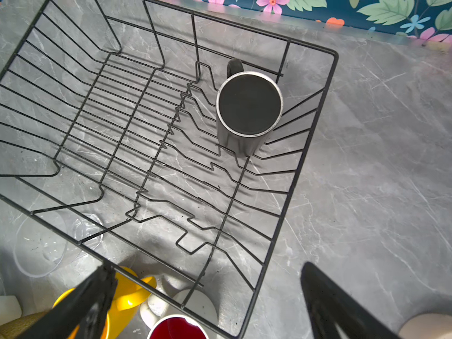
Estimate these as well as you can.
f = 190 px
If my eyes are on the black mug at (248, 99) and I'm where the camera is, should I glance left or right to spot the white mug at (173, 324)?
left
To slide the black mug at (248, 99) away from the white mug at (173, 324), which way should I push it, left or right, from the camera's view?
right
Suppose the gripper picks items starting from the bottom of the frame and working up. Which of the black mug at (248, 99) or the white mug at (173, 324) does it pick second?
the black mug
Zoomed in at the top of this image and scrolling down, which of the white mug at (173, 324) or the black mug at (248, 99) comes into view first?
the black mug
